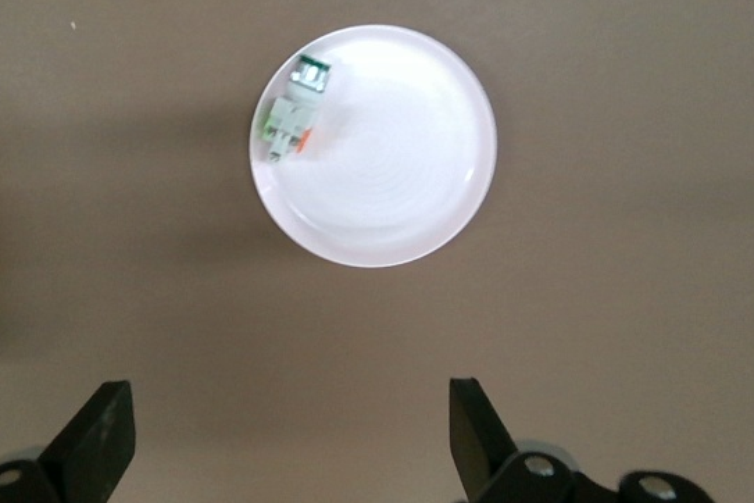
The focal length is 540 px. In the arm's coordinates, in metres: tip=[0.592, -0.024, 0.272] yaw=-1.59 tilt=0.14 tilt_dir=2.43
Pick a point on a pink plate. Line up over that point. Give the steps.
Pink plate: pixel (393, 156)
Going straight down, the gripper lands at: (339, 192)
Gap right in the image ≈ 0.042 m
Gap up in the image ≈ 0.029 m
Image right, in the arm's axes = (cos(yaw), sin(yaw)) = (cos(-1.59), sin(-1.59)) = (-0.019, -1.000)
Image up, in the arm's axes = (-sin(yaw), cos(yaw)) = (1.000, -0.019)
Move = gap right · image right + gap up · image up = 0.042 · (-0.019, -1.000) + 0.029 · (1.000, -0.019) = (0.028, -0.043) m
New position = tip + move = (0.592, -0.024) + (0.028, -0.043) = (0.620, -0.067) m
Distance to move = √(0.028² + (-0.043)²) = 0.051 m
Lined up before moving (within 0.02 m)? 0.051 ≥ 0.02, so no
